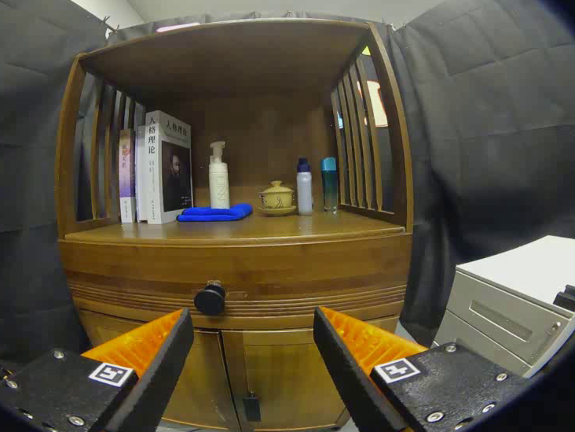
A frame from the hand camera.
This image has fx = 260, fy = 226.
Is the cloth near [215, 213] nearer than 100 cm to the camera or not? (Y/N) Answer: Y.
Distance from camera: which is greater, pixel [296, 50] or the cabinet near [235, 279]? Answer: Pixel [296, 50] is the farther one.
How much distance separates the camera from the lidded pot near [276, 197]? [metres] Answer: Roughly 0.54 m from the viewpoint.
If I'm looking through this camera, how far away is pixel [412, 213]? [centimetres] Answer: 33 cm.
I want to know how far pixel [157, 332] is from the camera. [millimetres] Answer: Approximately 111 mm.
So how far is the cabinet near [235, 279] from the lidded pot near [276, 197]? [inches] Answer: 11 in
